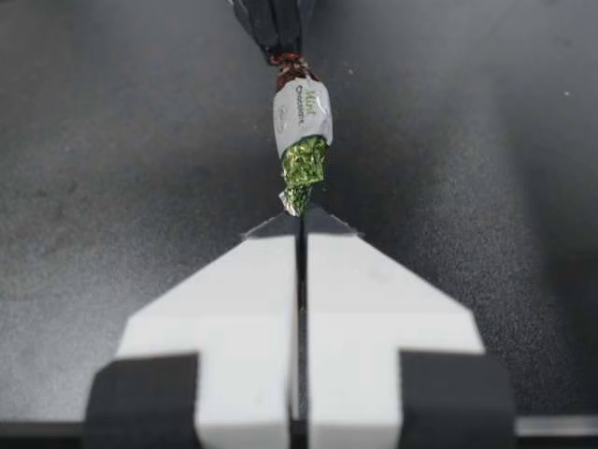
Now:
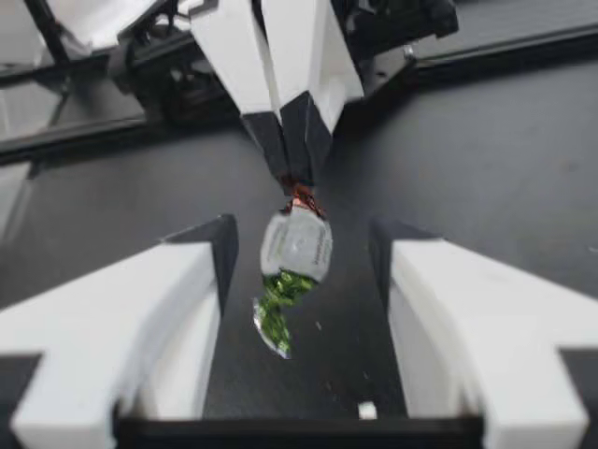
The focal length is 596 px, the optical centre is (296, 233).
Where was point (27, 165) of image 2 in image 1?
out of view
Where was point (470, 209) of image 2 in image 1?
[442, 44]
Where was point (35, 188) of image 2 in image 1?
out of view
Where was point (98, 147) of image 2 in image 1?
out of view
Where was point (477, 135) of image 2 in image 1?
out of view
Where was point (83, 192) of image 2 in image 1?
[18, 24]
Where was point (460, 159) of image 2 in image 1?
out of view
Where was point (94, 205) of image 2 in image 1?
[33, 40]
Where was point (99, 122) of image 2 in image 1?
out of view
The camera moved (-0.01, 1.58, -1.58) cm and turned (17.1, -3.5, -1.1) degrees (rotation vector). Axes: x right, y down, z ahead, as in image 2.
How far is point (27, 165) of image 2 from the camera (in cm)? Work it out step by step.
Same point in image 1: out of view, so can't triangulate
Depth by eye ≈ 64.0 cm
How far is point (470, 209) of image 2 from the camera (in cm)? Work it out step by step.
Same point in image 1: (442, 44)
Lens distortion: small
Without the rotation = (442, 44) rotated by (-17.1, 3.5, 1.1) degrees = (475, 229)
Shift in y = 229 − 209 = 20 px
Pixels from centre = 229 − 233 = -4 px
Depth = (focal length × move down − pixels from centre × move ahead) / shift = (596 × 1.58 − (-4) × (-1.58)) / 20 = (941.68 − 6.32) / 20 = 935.36 / 20 = 46.8 cm
